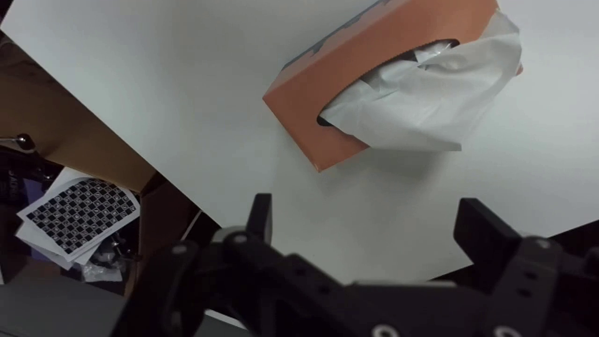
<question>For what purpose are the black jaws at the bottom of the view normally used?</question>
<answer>They are normally used to grasp and hold objects.</answer>
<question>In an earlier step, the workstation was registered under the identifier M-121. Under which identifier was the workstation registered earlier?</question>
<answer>M-121</answer>
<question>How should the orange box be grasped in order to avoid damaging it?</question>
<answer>It should be held gently by its sides so that the box is not crushed.</answer>
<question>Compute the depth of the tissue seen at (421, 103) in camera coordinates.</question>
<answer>The z-distance from the camera to the tissue seen at (421, 103) is 30 cm.</answer>
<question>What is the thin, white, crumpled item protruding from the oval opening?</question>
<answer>A tissue</answer>
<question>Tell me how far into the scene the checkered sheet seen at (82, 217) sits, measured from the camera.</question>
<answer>The camera is separated from the checkered sheet seen at (82, 217) by 111 cm.</answer>
